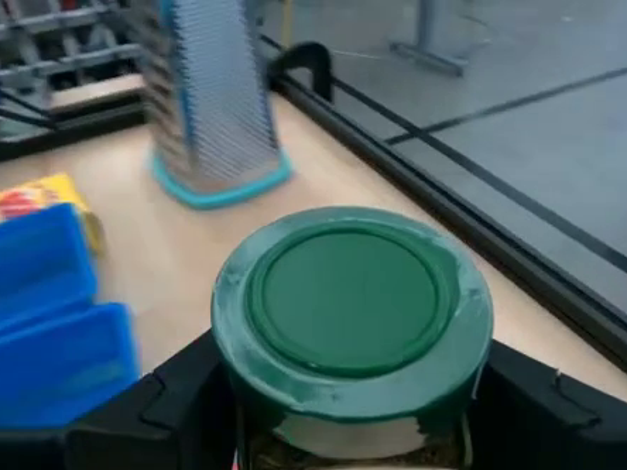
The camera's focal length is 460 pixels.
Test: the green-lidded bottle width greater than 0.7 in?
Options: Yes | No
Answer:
Yes
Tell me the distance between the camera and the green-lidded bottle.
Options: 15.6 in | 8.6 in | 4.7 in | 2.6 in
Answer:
2.6 in
